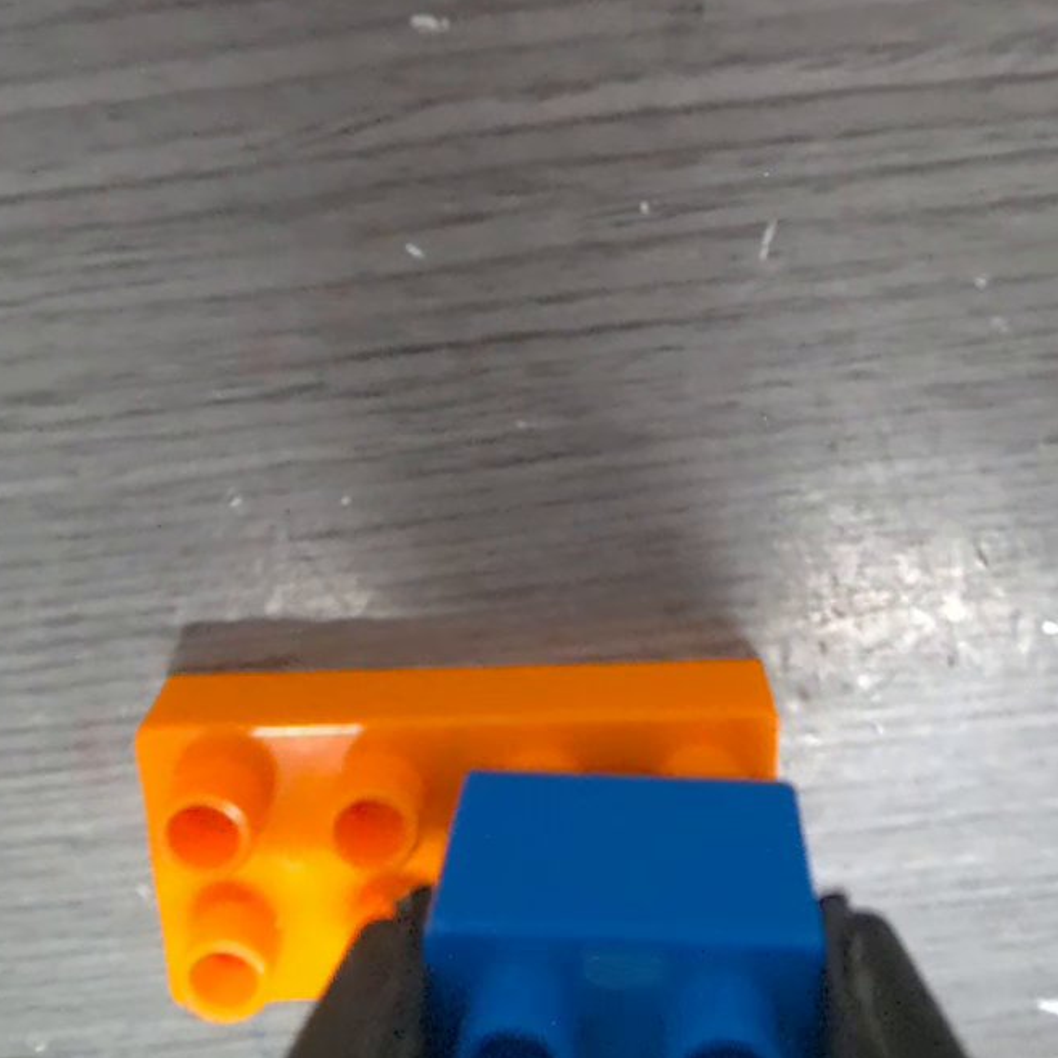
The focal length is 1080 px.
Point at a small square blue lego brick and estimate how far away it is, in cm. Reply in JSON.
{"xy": [622, 936], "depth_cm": 7.4}
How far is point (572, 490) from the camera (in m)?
0.11
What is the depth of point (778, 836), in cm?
8.3
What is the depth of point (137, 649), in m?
0.11
